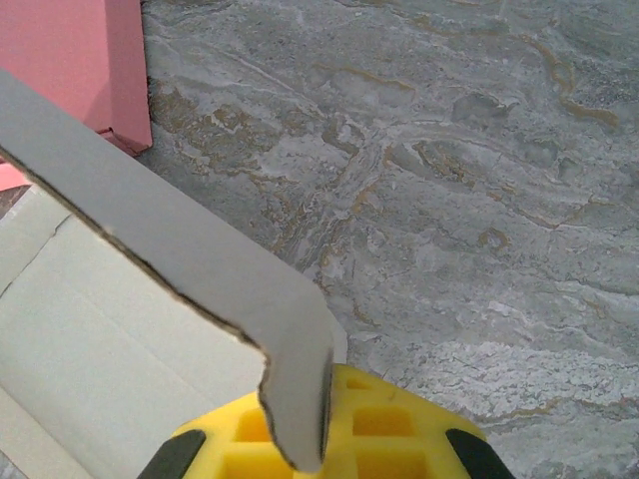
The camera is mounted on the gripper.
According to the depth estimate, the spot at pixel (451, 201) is 217 millimeters from the camera.
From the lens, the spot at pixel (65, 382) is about 224 millimeters away.
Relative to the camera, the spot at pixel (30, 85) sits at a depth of 242 millimeters.
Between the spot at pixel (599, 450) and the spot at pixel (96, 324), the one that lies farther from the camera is the spot at pixel (96, 324).
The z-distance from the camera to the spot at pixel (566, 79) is 223 millimeters.
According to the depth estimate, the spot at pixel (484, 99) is 228 millimeters from the camera.
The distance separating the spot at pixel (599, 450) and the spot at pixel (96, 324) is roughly 274 millimeters.
